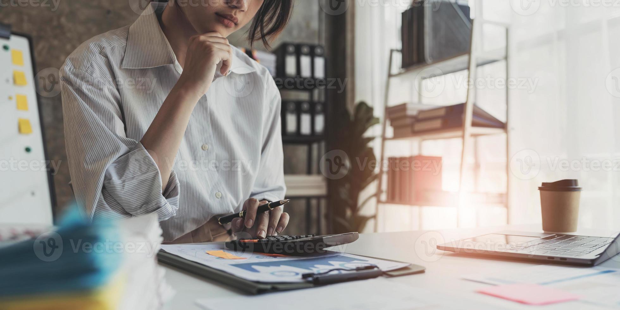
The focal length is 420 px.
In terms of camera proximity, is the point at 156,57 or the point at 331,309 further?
the point at 156,57

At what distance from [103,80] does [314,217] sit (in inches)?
109

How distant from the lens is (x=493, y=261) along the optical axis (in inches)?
27.1

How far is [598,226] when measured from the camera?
168 centimetres

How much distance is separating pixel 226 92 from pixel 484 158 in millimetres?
1591

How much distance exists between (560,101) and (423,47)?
2.79ft

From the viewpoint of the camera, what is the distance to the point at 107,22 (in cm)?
303

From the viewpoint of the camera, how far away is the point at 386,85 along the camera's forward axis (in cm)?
299

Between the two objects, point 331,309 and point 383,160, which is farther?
point 383,160

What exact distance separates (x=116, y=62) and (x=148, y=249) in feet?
2.72

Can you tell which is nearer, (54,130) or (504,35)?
(504,35)

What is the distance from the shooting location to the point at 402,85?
2986 mm

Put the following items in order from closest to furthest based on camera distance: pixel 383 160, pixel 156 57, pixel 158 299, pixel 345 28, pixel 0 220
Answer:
pixel 158 299 → pixel 156 57 → pixel 0 220 → pixel 383 160 → pixel 345 28

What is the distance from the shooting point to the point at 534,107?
1.96 meters

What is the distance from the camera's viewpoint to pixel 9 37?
229 cm

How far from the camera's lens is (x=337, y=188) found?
3.19m

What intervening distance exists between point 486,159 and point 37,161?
242 centimetres

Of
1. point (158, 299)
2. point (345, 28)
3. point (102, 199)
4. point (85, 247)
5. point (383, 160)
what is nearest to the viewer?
point (85, 247)

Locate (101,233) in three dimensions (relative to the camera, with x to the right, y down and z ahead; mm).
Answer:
(-152, 57, 308)

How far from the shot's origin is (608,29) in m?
1.65

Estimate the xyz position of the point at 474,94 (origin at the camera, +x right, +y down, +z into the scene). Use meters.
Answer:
(0.92, -0.34, 2.36)

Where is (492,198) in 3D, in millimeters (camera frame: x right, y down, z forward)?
(890, 213, 2059)

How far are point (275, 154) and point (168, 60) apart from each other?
445 mm
